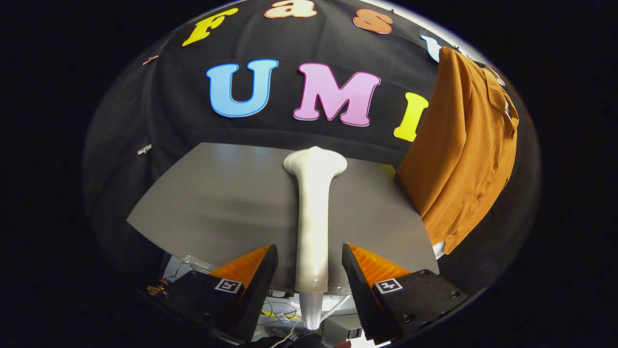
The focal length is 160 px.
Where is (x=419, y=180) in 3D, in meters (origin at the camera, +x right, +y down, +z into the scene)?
(0.205, 0.000, 0.253)

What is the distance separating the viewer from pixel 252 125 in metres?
0.63

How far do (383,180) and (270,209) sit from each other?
0.23m

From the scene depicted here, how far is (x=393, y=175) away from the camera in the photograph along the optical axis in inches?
12.97

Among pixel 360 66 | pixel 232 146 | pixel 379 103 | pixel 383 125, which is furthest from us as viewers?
pixel 383 125

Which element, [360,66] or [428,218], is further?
[360,66]

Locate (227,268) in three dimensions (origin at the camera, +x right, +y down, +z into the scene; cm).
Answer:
(-6.4, 7.6, 8.8)

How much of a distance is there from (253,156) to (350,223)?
0.25 meters

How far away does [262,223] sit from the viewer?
0.20 metres

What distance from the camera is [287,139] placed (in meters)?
0.70

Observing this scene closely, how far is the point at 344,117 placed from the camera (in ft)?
2.17

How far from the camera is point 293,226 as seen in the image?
0.656ft

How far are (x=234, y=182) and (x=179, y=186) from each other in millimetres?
116

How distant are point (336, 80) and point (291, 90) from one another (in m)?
0.20

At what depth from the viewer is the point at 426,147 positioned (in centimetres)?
22.9

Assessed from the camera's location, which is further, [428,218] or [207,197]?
[428,218]

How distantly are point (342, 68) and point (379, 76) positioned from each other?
0.603ft

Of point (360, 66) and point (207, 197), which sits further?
point (360, 66)

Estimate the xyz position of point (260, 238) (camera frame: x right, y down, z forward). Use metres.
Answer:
(-0.064, 0.082, 0.178)

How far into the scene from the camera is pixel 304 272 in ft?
0.41

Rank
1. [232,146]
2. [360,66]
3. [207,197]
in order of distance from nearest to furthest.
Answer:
[207,197] → [232,146] → [360,66]

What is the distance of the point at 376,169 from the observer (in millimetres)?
338

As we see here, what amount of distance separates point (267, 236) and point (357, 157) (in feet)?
2.39
